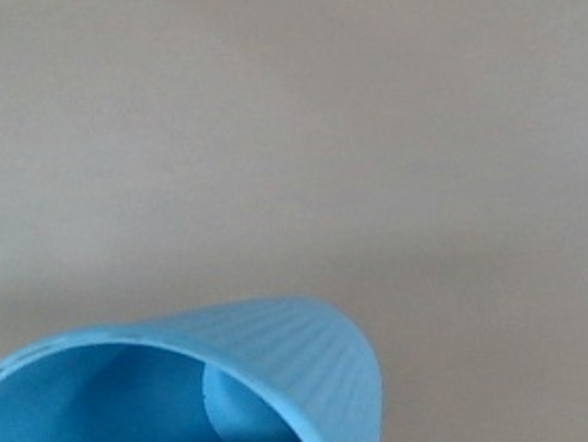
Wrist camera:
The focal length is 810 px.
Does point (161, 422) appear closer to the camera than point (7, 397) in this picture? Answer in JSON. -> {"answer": false}
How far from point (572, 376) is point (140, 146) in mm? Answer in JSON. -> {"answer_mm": 337}
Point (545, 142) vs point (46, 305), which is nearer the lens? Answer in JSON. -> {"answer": "point (545, 142)"}
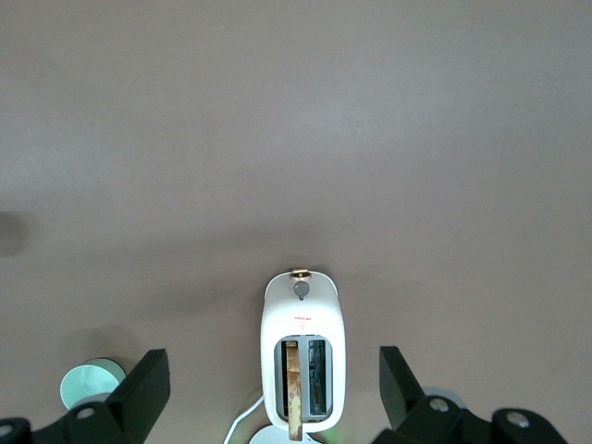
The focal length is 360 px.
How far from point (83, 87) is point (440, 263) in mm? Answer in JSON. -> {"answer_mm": 730}
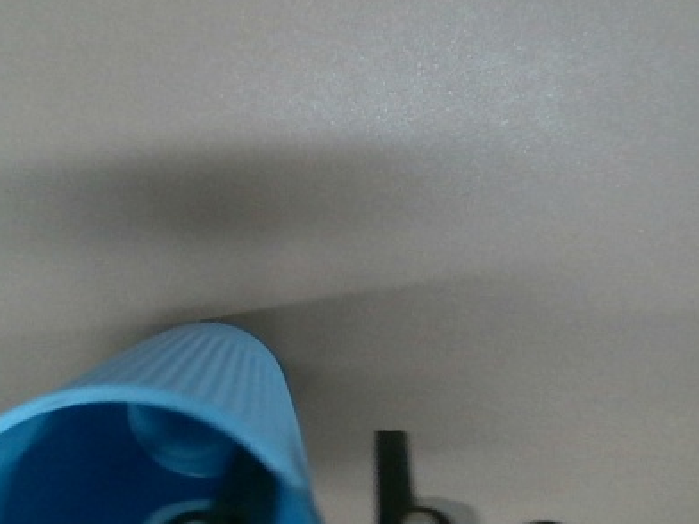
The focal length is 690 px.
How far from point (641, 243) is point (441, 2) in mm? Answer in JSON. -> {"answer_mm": 107}
